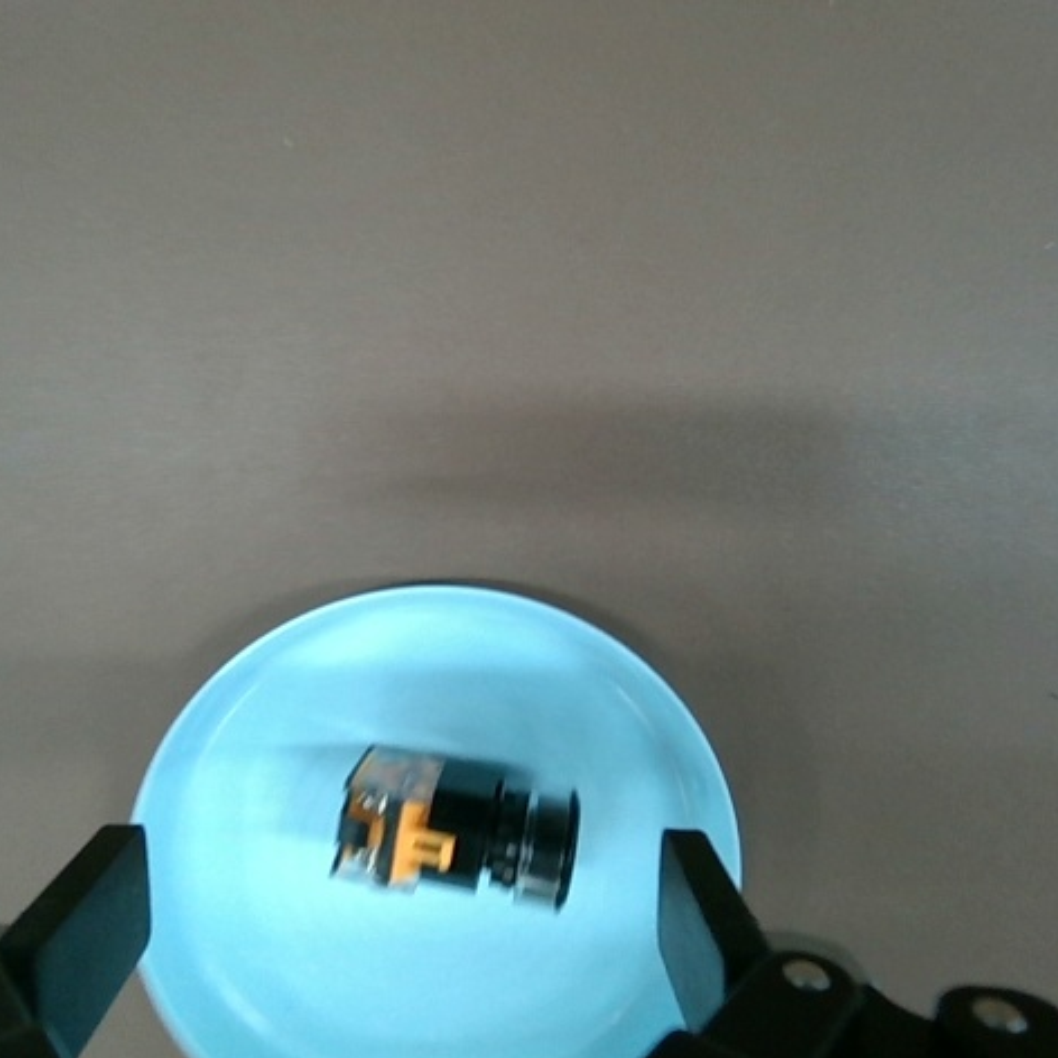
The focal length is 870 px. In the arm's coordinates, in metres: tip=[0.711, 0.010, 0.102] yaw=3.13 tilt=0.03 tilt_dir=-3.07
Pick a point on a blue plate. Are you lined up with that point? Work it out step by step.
Blue plate: pixel (283, 964)
Spot straight below the gripper: (415, 720)
Gap right in the image ≈ -0.044 m
Gap up in the image ≈ -0.081 m
Image right, in the arm's axes = (cos(yaw), sin(yaw)) = (cos(3.13), sin(3.13)) = (-1.000, 0.012)
Image up, in the arm's axes = (-sin(yaw), cos(yaw)) = (-0.012, -1.000)
Move = gap right * image right + gap up * image up = -0.044 * (-1.000, 0.012) + (-0.081) * (-0.012, -1.000) = (0.045, 0.080) m
Target = tip + move = (0.711, 0.010) + (0.045, 0.080) = (0.756, 0.090) m
Length of the move = sqrt(0.045^2 + 0.080^2) = 0.092 m
Lined up (within 0.02 m)? 0.092 >= 0.02, so no
